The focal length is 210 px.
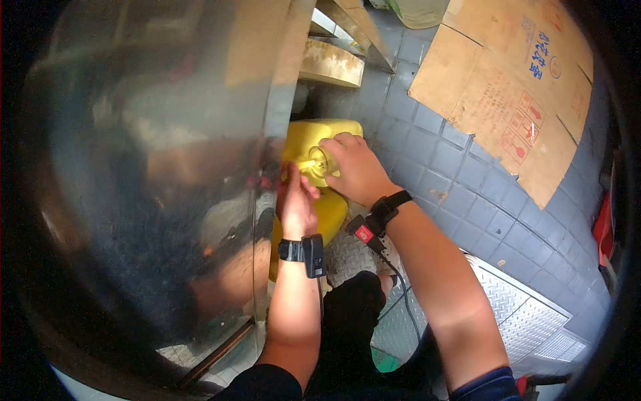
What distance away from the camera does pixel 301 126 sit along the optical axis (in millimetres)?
458

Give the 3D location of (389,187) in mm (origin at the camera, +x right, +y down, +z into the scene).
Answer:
(122, -14, 320)

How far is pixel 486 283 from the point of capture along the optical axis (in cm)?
53.4

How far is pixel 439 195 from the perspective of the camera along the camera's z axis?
0.577m

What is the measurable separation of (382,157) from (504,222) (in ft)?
1.639

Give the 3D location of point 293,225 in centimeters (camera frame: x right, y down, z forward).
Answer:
(-3.5, 4.8, 34.3)

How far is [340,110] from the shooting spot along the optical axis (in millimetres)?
646

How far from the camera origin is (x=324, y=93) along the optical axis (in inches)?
25.53

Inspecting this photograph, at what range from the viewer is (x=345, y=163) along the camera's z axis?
1.076 ft

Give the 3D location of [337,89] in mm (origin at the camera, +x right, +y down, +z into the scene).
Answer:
(75, -363, 625)

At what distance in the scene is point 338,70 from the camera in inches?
14.90

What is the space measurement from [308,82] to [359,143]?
1.501 ft

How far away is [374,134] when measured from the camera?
0.619m

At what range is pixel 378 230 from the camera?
12.17 inches
